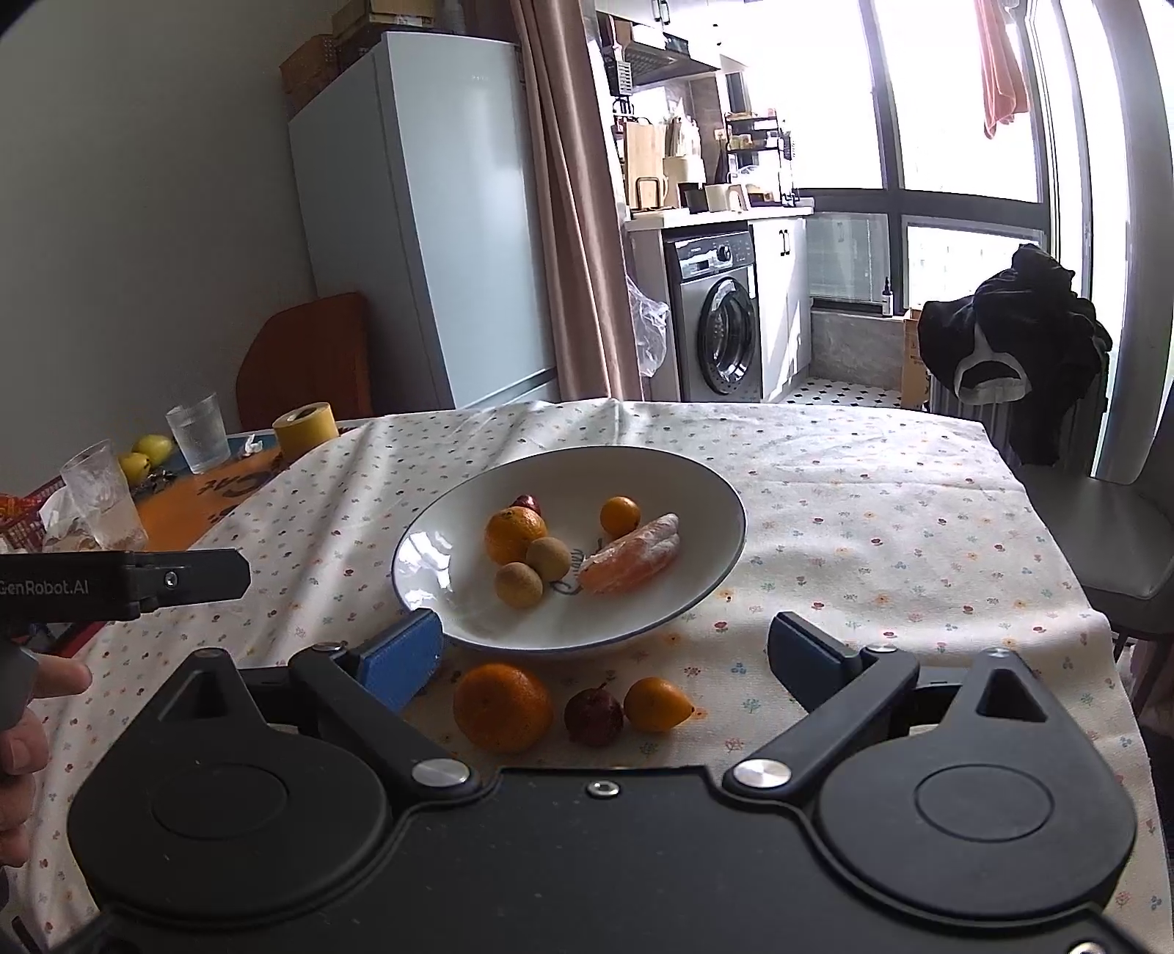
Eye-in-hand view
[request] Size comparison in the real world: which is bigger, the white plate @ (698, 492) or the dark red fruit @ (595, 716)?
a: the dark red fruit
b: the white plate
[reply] b
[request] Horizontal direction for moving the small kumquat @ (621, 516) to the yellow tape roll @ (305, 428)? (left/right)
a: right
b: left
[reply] b
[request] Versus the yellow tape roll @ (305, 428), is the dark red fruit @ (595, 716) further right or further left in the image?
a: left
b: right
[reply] b
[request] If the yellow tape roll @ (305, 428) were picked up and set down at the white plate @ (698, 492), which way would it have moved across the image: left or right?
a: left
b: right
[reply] b
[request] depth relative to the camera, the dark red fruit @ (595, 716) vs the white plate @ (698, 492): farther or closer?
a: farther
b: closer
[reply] b
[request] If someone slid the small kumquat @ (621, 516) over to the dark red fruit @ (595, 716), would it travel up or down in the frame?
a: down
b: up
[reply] a
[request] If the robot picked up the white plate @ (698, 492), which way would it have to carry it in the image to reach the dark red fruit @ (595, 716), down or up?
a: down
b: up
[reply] a
